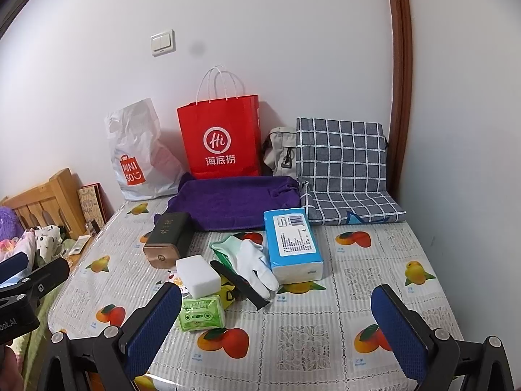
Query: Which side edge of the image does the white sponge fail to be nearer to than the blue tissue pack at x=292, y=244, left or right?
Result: Right.
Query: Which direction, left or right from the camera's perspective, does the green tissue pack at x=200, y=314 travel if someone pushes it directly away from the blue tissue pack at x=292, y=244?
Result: Left.
